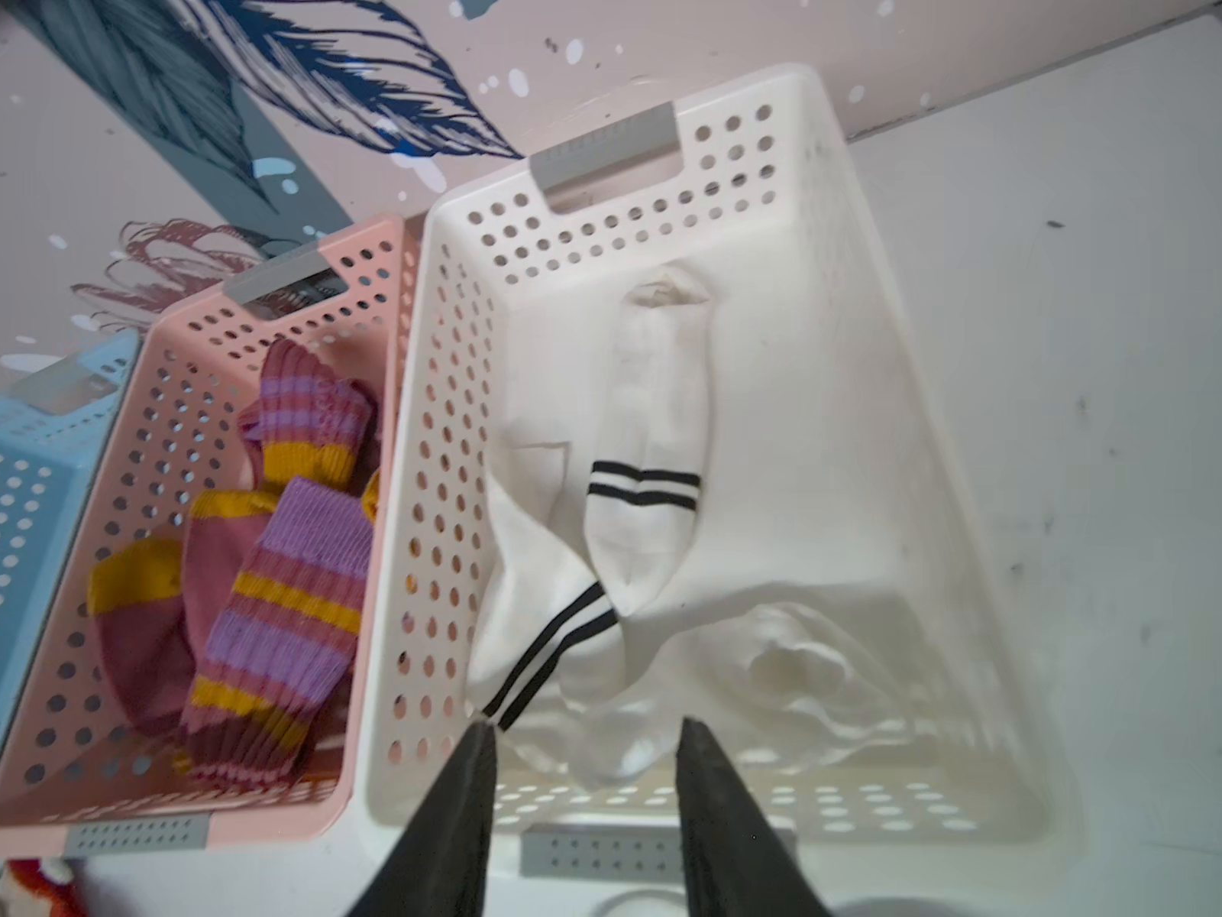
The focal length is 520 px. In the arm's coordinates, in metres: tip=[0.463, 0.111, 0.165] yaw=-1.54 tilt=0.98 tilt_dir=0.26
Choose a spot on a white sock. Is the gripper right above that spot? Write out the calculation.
White sock: pixel (641, 507)
Where the gripper would land: (695, 745)
Error right in the picture ≈ -0.014 m
Error up in the picture ≈ 0.095 m
Picture right, in the arm's axes = (cos(yaw), sin(yaw)) = (cos(-1.54), sin(-1.54)) = (0.031, -1.000)
Picture up, in the arm's axes = (-sin(yaw), cos(yaw)) = (1.000, 0.031)
Move = error right * picture right + error up * picture up = -0.014 * (0.031, -1.000) + 0.095 * (1.000, 0.031) = (0.095, 0.017) m
Target = tip + move = (0.463, 0.111) + (0.095, 0.017) = (0.558, 0.128) m
Length of the move = sqrt(0.095^2 + 0.017^2) = 0.097 m
Lined up (within 0.02 m)? 0.097 >= 0.02, so no
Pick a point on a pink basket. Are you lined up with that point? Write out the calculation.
Pink basket: pixel (91, 791)
Where the gripper would land: (695, 745)
Error right in the picture ≈ -0.307 m
Error up in the picture ≈ -0.023 m
Picture right, in the arm's axes = (cos(yaw), sin(yaw)) = (cos(-1.54), sin(-1.54)) = (0.031, -1.000)
Picture up, in the arm's axes = (-sin(yaw), cos(yaw)) = (1.000, 0.031)
Move = error right * picture right + error up * picture up = -0.307 * (0.031, -1.000) + (-0.023) * (1.000, 0.031) = (-0.033, 0.306) m
Target = tip + move = (0.463, 0.111) + (-0.033, 0.306) = (0.430, 0.417) m
Length of the move = sqrt((-0.033)^2 + 0.306^2) = 0.308 m
Lined up (within 0.02 m)? 0.308 >= 0.02, so no
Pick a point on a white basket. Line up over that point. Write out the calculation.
White basket: pixel (834, 517)
Where the gripper would land: (695, 745)
Error right in the picture ≈ 0.072 m
Error up in the picture ≈ 0.087 m
Picture right, in the arm's axes = (cos(yaw), sin(yaw)) = (cos(-1.54), sin(-1.54)) = (0.031, -1.000)
Picture up, in the arm's axes = (-sin(yaw), cos(yaw)) = (1.000, 0.031)
Move = error right * picture right + error up * picture up = 0.072 * (0.031, -1.000) + 0.087 * (1.000, 0.031) = (0.089, -0.069) m
Target = tip + move = (0.463, 0.111) + (0.089, -0.069) = (0.552, 0.042) m
Length of the move = sqrt(0.089^2 + (-0.069)^2) = 0.113 m
Already lined up (within 0.02 m)? 0.113 >= 0.02, so no
